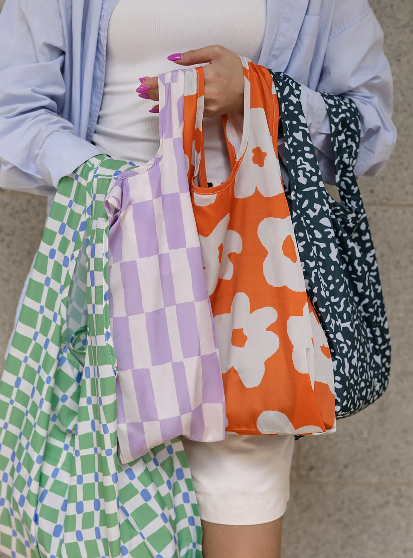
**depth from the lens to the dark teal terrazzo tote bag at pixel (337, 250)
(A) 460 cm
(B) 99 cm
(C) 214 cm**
B

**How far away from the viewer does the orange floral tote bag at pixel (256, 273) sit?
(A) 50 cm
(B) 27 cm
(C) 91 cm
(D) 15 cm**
C

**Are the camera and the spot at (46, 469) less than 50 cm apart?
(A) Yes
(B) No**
B

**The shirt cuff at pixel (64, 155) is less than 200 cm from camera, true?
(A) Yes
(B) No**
A

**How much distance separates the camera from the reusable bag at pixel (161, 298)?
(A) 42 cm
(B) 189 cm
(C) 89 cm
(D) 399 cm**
C

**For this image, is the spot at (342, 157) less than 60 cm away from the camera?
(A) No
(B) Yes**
A

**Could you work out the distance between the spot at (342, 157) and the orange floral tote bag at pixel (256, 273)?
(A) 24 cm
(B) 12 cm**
A

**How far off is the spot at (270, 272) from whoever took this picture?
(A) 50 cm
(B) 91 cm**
B

